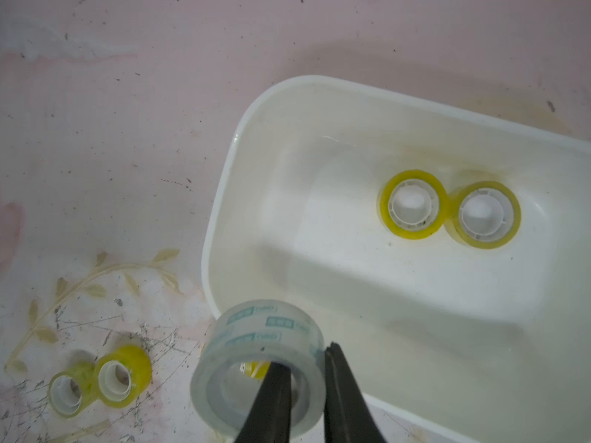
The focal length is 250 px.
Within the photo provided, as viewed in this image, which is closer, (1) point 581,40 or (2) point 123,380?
(1) point 581,40

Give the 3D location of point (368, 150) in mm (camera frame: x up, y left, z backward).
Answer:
(57, -63, -211)

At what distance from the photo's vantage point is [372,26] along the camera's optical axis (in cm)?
21.1

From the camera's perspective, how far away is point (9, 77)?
0.285m

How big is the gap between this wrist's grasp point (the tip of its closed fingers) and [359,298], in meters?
0.129

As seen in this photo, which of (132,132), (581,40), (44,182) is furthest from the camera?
(44,182)

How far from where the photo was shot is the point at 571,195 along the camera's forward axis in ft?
0.597

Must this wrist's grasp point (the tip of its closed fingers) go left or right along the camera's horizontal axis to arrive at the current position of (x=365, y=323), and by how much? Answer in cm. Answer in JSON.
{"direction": "right", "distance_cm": 5.7}

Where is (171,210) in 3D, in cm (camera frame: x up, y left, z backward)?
(1.0, 12.2, -24.9)

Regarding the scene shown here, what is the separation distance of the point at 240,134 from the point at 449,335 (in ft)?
0.719

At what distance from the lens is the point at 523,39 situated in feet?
0.621

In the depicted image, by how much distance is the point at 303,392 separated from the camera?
0.260 feet

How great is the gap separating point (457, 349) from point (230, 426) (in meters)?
0.193

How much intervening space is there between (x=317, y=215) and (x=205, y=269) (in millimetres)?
100

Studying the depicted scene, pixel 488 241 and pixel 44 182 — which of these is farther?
pixel 44 182

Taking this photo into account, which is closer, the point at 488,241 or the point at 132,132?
the point at 488,241

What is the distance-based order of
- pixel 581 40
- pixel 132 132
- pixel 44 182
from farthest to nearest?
pixel 44 182, pixel 132 132, pixel 581 40

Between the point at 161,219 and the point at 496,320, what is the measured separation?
30.8cm

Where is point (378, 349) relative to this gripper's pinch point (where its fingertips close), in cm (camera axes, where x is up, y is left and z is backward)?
(-5.3, -6.7, -11.6)

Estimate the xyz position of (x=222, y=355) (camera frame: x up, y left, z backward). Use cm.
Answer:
(-3.9, 2.3, -7.9)

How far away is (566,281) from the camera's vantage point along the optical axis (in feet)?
0.601

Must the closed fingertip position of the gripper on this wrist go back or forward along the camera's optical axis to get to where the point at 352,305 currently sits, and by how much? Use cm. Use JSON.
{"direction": "forward", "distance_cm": 11.9}

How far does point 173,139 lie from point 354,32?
0.632 ft

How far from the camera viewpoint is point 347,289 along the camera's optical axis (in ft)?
0.708

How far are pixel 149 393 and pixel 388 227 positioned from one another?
27.5 cm

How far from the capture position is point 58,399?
0.269 metres

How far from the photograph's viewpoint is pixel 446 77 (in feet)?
0.657
